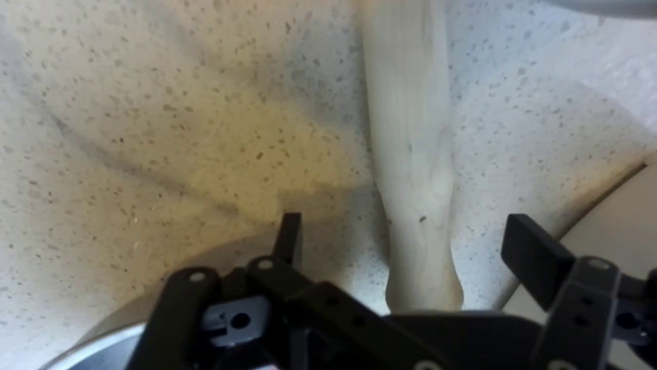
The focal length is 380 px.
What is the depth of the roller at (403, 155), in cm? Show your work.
True size ≈ 3.5 cm
Endpoints: (373, 157), (452, 152)
Size in the image = √((452 - 373)² + (157 - 152)²) = 79 px
Depth = focal length · true size / size in the image = 380 · 3.5 / 79 = 16.8 cm
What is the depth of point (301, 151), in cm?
19.3
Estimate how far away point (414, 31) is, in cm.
14.5
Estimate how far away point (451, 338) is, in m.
0.089
